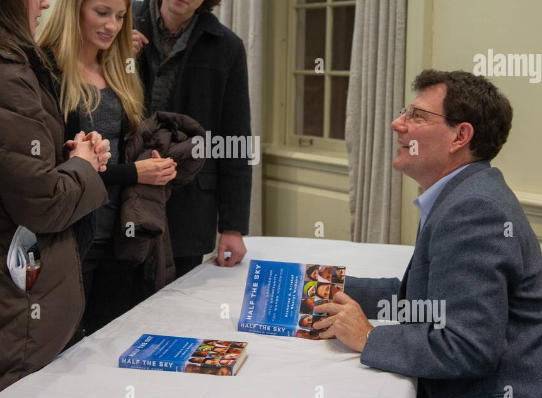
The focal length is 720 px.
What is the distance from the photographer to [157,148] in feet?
7.25

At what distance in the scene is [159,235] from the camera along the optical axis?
7.07 ft

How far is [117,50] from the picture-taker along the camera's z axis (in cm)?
220

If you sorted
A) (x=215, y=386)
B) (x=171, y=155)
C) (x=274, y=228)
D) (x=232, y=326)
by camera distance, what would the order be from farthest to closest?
(x=274, y=228)
(x=171, y=155)
(x=232, y=326)
(x=215, y=386)

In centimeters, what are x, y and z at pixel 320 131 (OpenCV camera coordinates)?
(32, -44, 470)

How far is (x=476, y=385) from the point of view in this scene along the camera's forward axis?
161cm

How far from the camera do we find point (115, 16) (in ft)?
6.93

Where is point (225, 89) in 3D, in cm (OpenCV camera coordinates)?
(-17, -40, 258)

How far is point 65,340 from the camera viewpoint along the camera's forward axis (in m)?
1.61

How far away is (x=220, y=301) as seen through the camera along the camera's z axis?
2059mm

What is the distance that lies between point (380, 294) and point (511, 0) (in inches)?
73.3

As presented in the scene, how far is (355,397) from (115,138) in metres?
1.11

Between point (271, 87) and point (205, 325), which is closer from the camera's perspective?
point (205, 325)

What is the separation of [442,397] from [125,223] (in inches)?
38.9

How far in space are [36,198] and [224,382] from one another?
21.4 inches

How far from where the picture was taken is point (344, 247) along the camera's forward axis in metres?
2.68

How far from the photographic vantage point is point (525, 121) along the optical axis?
128 inches

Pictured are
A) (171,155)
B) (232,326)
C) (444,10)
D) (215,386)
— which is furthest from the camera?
(444,10)

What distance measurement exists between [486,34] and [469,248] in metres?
2.07

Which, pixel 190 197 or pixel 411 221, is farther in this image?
pixel 411 221

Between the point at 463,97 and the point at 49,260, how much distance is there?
1045 mm

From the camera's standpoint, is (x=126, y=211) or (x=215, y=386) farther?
(x=126, y=211)

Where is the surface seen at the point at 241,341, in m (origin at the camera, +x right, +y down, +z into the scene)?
(-0.07, 0.34, 1.75)
